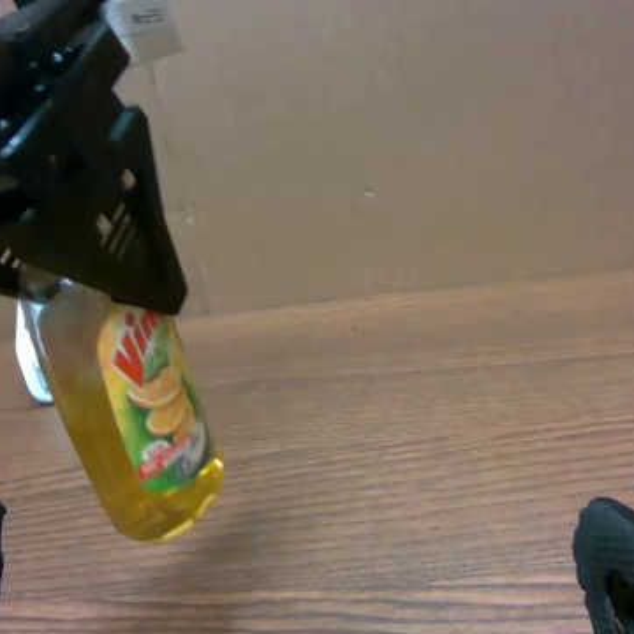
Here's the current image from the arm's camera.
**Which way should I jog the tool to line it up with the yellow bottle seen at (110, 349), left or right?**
left

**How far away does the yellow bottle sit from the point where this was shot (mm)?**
~215 mm

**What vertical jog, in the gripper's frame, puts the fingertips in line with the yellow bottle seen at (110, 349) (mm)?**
30 mm down

